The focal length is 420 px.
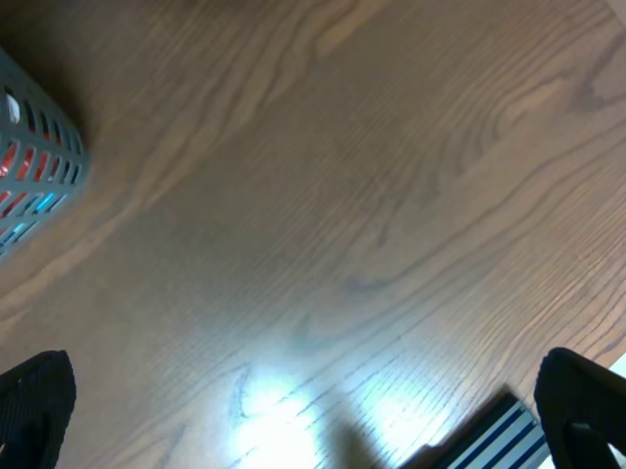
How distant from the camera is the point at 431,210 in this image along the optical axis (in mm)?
433

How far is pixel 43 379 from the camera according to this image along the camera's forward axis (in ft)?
0.287

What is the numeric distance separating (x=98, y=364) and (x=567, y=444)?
413mm

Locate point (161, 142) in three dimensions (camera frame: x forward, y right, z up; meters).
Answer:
(0.402, -0.145, 0.088)

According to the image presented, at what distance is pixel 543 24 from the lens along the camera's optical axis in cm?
44.0

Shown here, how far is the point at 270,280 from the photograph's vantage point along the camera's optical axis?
417 mm

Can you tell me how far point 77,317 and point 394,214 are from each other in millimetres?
323

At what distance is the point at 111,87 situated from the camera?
395mm

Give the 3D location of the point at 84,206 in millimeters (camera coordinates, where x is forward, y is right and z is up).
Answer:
(396, -216, 27)

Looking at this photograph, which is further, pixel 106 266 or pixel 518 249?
pixel 518 249

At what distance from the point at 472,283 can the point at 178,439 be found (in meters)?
0.335

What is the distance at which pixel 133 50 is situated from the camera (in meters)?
0.396

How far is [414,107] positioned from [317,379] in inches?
11.47

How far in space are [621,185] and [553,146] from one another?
0.089m

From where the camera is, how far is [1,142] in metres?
0.216

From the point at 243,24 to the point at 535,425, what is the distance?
500 mm

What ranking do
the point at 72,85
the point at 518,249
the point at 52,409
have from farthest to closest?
the point at 518,249, the point at 72,85, the point at 52,409

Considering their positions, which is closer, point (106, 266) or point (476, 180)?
point (106, 266)

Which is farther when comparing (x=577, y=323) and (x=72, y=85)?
(x=577, y=323)

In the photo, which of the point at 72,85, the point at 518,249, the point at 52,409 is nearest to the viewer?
the point at 52,409

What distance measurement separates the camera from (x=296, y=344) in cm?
42.2

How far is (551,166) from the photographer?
44.5 centimetres

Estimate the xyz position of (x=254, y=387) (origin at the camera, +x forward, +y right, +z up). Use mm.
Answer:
(419, -57, -152)
